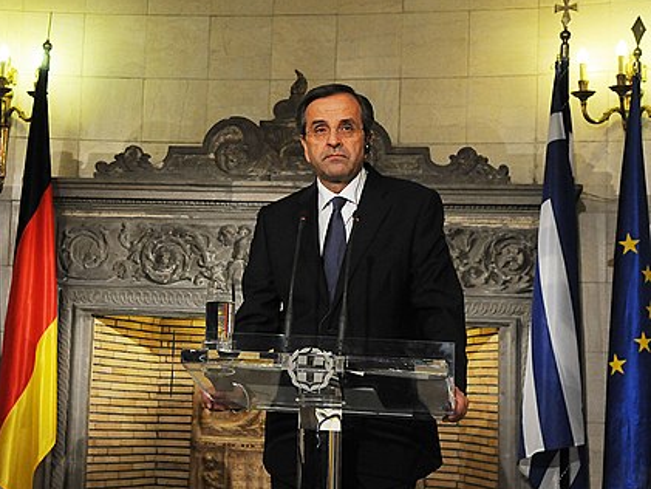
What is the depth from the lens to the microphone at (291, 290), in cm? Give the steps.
Edges: (301, 215), (285, 350)
Real span parallel to the image plane ≈ 29.3 cm
Span in the image = √((301 - 285)² + (350 - 215)²) = 136 px
Focal length ≈ 1350 px
Depth = focal length · real span / span in the image = 1350 · 29.3 / 136 = 290.8 cm
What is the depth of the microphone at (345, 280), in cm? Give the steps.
Edges: (346, 228), (341, 354)
Real span parallel to the image plane ≈ 27.5 cm
Span in the image = √((346 - 341)² + (354 - 228)²) = 126 px
Depth = focal length · real span / span in the image = 1350 · 27.5 / 126 = 294.6 cm
